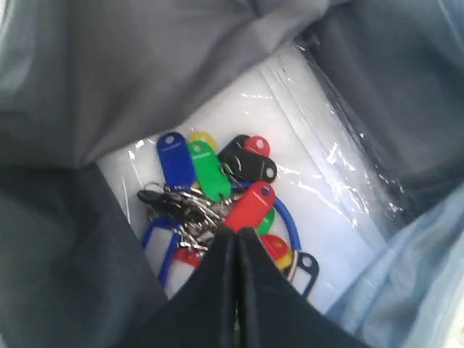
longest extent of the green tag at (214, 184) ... 46 mm
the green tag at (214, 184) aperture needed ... 19 mm
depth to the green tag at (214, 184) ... 250 mm
